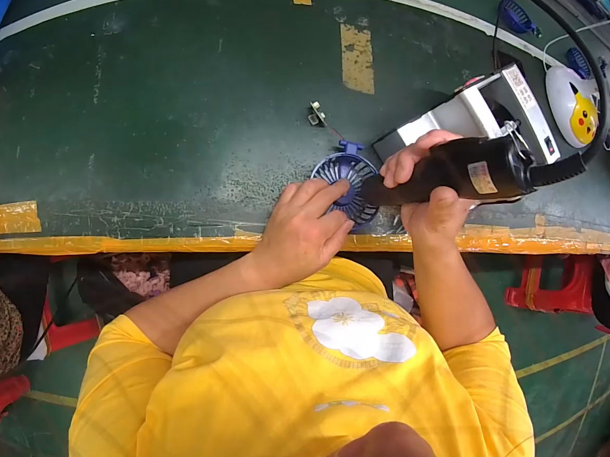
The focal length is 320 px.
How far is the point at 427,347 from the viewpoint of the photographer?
264mm

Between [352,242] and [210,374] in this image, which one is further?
[352,242]

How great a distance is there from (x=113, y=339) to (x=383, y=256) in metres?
0.490

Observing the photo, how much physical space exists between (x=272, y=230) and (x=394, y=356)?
0.183 metres

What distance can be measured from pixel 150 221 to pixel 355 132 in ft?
0.930

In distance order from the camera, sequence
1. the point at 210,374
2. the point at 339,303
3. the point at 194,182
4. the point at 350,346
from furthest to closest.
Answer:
1. the point at 194,182
2. the point at 339,303
3. the point at 350,346
4. the point at 210,374

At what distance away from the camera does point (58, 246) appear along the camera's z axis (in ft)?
1.081

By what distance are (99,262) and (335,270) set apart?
27.03 inches

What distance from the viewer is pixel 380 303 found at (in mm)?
318

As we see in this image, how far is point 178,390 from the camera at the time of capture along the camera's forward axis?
210 millimetres

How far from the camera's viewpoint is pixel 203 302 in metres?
0.336

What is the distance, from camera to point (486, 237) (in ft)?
1.418

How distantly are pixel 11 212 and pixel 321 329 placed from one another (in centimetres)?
44.8

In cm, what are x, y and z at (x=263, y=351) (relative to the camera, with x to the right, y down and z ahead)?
(-3.3, 10.1, 25.0)

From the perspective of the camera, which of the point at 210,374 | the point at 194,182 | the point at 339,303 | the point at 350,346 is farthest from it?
the point at 194,182

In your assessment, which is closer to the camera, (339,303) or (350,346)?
(350,346)

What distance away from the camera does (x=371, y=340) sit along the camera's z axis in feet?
0.899

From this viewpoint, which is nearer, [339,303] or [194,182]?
[339,303]

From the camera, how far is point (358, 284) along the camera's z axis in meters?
0.455

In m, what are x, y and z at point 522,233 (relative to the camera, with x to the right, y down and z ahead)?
(0.363, -0.001, 0.441)

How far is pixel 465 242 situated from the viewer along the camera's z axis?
427mm

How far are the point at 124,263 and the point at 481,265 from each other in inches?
52.72

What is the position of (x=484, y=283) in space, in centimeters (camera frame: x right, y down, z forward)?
(80.3, 21.8, 124.4)
